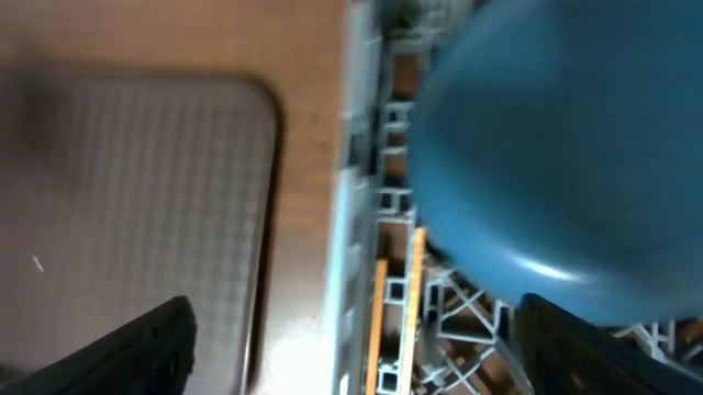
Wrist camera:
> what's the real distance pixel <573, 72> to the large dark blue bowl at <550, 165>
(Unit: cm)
roughly 4.4 centimeters
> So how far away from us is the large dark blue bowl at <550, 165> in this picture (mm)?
roughly 169 millimeters
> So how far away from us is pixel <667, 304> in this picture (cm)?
roughly 16.2 centimeters
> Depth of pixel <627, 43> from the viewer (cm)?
roughly 15.9 centimeters
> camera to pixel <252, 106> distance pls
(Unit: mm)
roughly 312 millimeters
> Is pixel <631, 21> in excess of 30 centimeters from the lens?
no
